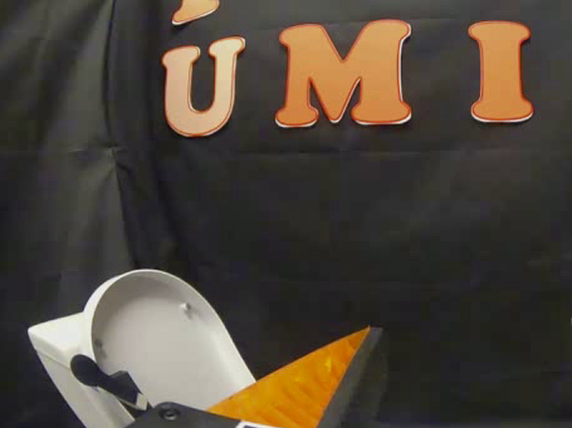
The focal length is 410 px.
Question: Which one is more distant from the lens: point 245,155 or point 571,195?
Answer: point 245,155

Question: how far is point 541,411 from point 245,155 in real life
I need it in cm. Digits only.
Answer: 136.8

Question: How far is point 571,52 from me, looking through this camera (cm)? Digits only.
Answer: 88.4

